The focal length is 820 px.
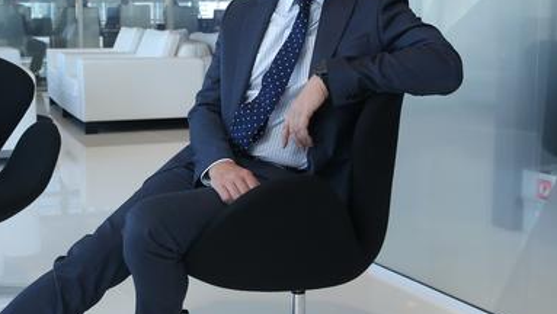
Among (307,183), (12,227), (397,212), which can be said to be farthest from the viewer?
(12,227)

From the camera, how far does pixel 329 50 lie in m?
2.12

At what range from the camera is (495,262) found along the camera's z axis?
2875 millimetres

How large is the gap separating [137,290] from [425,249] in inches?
58.8

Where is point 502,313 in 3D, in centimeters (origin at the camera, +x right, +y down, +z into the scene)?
(77, 54, 282)

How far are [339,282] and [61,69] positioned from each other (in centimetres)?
688

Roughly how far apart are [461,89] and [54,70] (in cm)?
685

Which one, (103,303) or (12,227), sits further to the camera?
(12,227)

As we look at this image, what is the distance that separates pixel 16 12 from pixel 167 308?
34.7 ft

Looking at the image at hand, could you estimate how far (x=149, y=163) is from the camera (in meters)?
5.78

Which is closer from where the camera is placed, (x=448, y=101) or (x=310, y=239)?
(x=310, y=239)

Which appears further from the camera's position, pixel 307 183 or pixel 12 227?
pixel 12 227

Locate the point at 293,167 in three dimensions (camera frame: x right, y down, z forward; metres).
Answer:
(0.04, 0.03, 2.20)

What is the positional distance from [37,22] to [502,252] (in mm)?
10253

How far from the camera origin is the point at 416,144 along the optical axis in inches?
129

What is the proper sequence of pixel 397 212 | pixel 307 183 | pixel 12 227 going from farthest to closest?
pixel 12 227
pixel 397 212
pixel 307 183

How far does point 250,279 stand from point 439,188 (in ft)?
4.55

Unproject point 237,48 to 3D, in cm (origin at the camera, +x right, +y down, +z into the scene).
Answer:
(-11, -30, 226)

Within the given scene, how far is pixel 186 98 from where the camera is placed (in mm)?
7476

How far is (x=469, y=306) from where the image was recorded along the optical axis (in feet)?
9.69

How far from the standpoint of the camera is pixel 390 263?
3394 millimetres

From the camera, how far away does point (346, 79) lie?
6.50 feet
